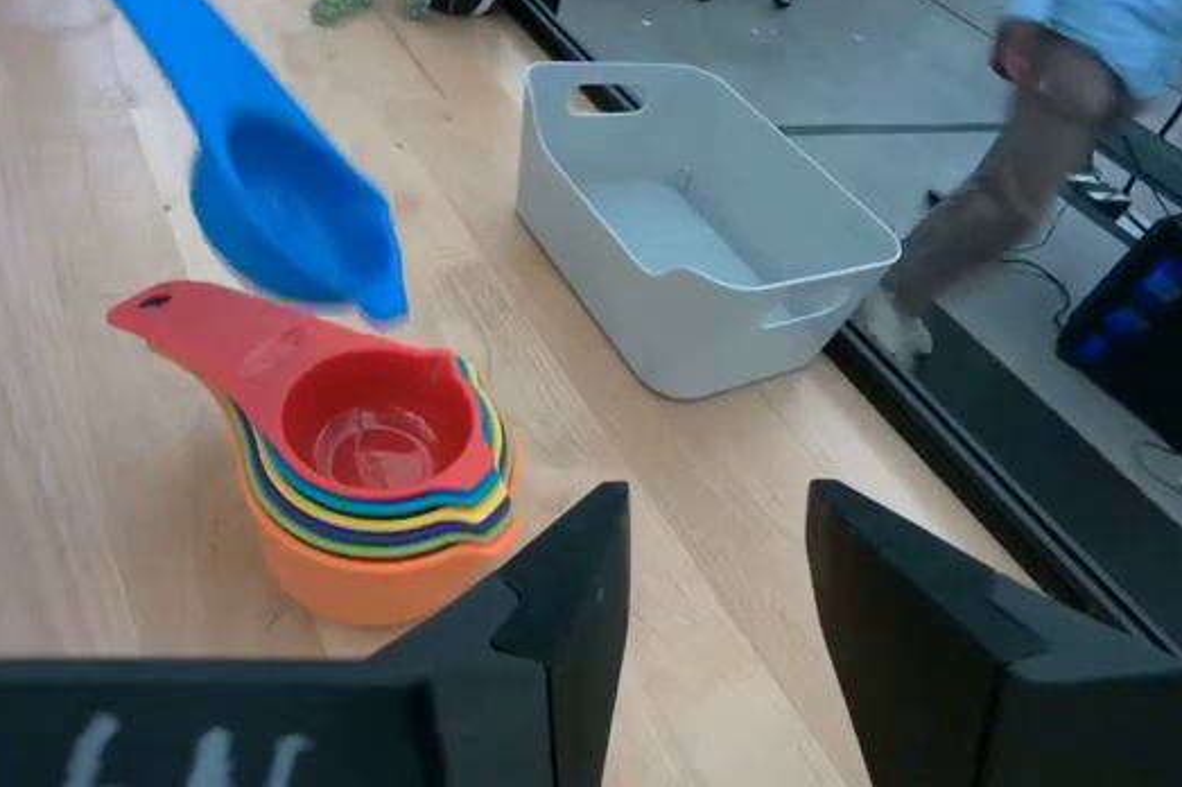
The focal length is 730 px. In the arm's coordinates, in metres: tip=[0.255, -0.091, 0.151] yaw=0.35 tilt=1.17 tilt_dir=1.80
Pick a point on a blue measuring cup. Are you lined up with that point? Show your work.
Blue measuring cup: pixel (290, 200)
Where the gripper would land if lowered vertically: below the picture
Gap right in the picture ≈ -0.097 m
Gap up in the picture ≈ 0.104 m
Picture right, in the arm's axes = (cos(yaw), sin(yaw)) = (cos(0.35), sin(0.35)) = (0.939, 0.343)
Picture up, in the arm's axes = (-sin(yaw), cos(yaw)) = (-0.343, 0.939)
Move = gap right * picture right + gap up * picture up = -0.097 * (0.939, 0.343) + 0.104 * (-0.343, 0.939) = (-0.127, 0.064) m
Target = tip + move = (0.255, -0.091) + (-0.127, 0.064) = (0.128, -0.027) m
Length of the move = sqrt((-0.127)^2 + 0.064^2) = 0.142 m
Lined up (within 0.02 m)? 0.142 >= 0.02, so no
